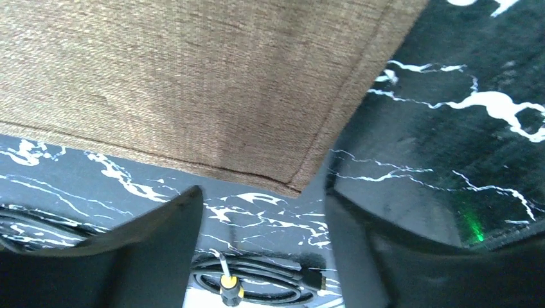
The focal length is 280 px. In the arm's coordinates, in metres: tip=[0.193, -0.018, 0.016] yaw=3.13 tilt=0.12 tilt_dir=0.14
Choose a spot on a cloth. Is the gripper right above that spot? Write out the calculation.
Cloth: pixel (207, 88)
Where the gripper would land: (263, 188)
Gap right in the image ≈ -0.022 m
Gap up in the image ≈ 0.062 m
Image right, in the arm's axes = (cos(yaw), sin(yaw)) = (cos(3.13), sin(3.13)) = (-1.000, 0.012)
Image up, in the arm's axes = (-sin(yaw), cos(yaw)) = (-0.012, -1.000)
Move = gap right × image right + gap up × image up = -0.022 × (-1.000, 0.012) + 0.062 × (-0.012, -1.000) = (0.021, -0.062) m
Goal = tip + move = (0.193, -0.018) + (0.021, -0.062) = (0.214, -0.080) m
Length of the move = √(0.021² + (-0.062)²) = 0.065 m
Lined up (within 0.02 m)? 0.065 ≥ 0.02, so no
